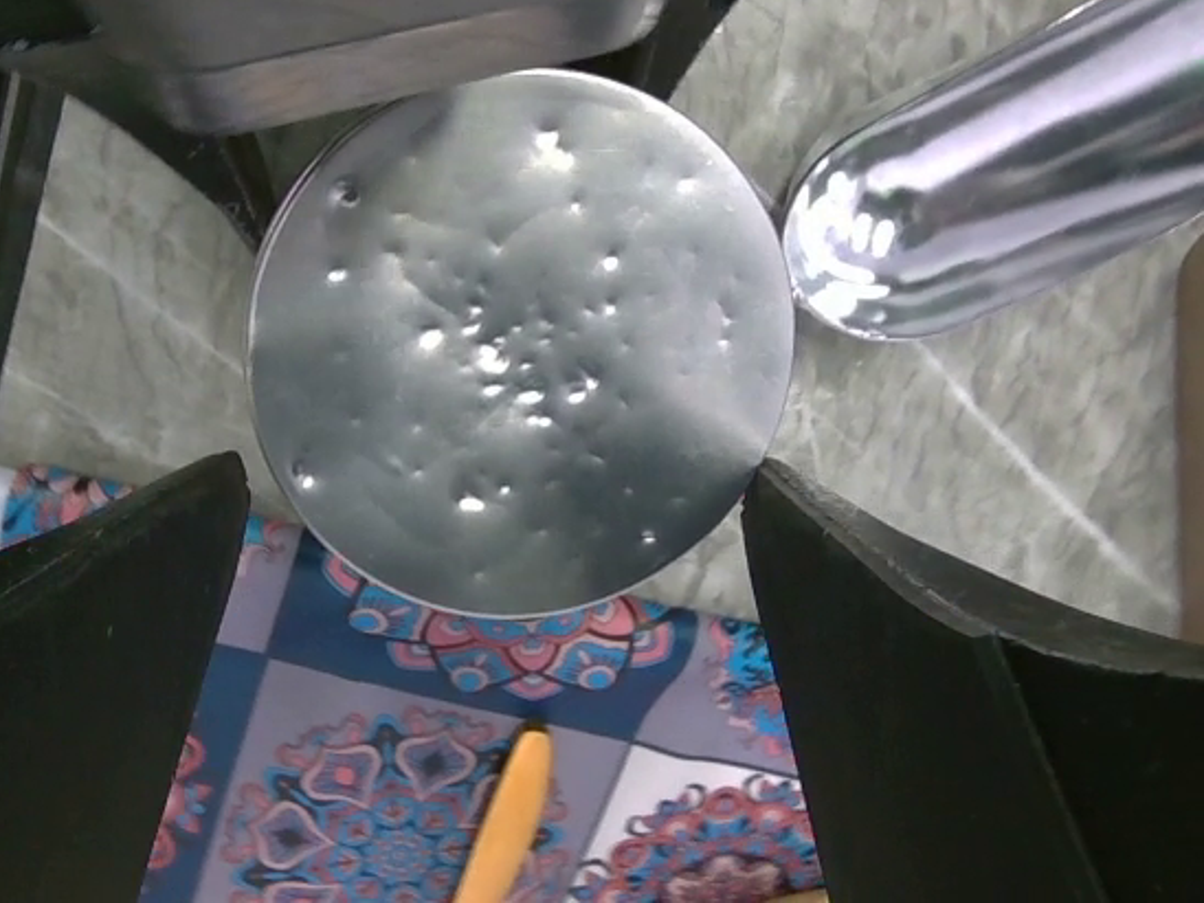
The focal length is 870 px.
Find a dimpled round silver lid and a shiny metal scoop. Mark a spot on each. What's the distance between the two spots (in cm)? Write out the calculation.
Dimpled round silver lid: at (524, 332), depth: about 12.7 cm
Shiny metal scoop: at (1044, 157), depth: about 18.8 cm
Gap in the image plane: about 12.2 cm
Depth gap = 18.8 - 12.7 = 6.1 cm
Distance = sqrt(gap in the image plane^2 + depth gap^2) = sqrt(12.2^2 + 6.1^2) = 13.6 cm
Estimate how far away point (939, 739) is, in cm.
7.7
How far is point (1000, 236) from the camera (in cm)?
20.4
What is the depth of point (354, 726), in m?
0.26
